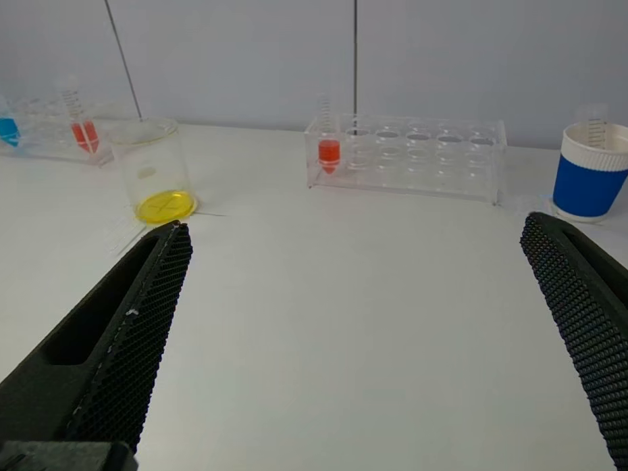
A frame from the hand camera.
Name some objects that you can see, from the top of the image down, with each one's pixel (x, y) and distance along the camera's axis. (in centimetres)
clear plastic test tube: [83, 129], 62.9 cm
clear plastic test tube: [329, 147], 55.7 cm
clear plastic cup: [148, 153], 46.3 cm
clear test tube rack: [462, 159], 55.1 cm

